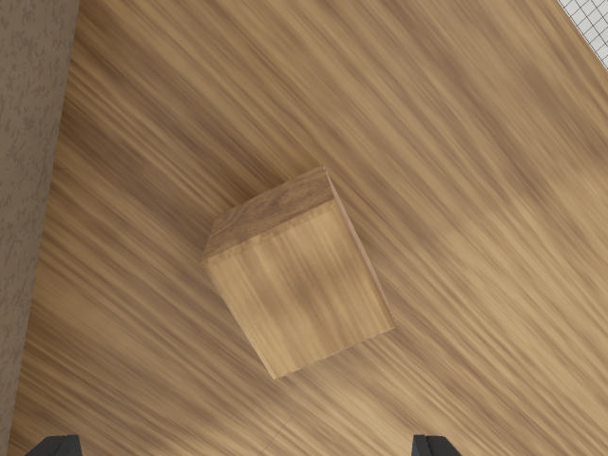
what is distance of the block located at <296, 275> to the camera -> 10.5 cm
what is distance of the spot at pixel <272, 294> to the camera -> 10.7 cm
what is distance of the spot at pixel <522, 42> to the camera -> 12.1 cm
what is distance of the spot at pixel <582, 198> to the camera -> 13.7 cm
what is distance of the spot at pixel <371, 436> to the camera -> 16.4 cm
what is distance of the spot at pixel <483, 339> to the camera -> 15.2 cm
